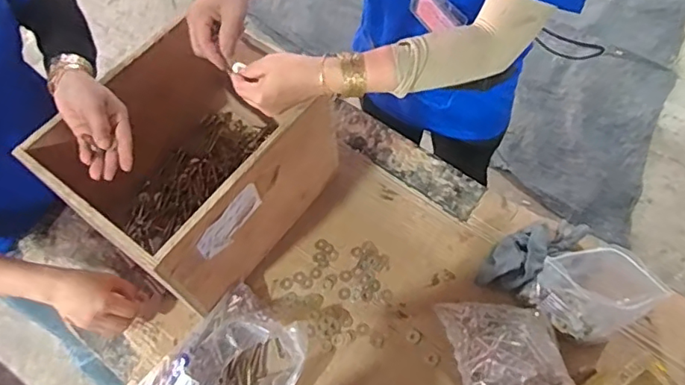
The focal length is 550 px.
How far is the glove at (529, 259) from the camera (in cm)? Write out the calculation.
Edge pixels: (476, 281), (589, 229)
Actual size ≈ 18.9 cm
Size in the image = √((589 − 476)² + (281 − 229)²) = 124 px
Depth = focal length × actual size / size in the image = 550 × 18.9 / 124 = 83.8 cm
